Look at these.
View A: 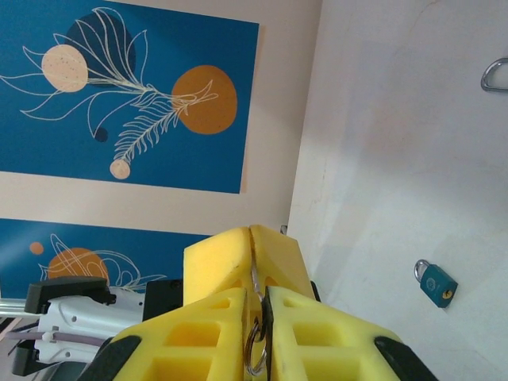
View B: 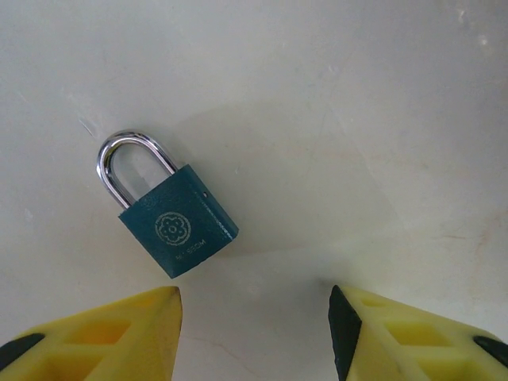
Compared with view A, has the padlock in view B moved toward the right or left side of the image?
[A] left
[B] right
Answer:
A
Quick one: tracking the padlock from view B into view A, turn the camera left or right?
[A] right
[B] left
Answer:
A
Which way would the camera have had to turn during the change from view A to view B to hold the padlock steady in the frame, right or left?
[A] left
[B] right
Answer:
A
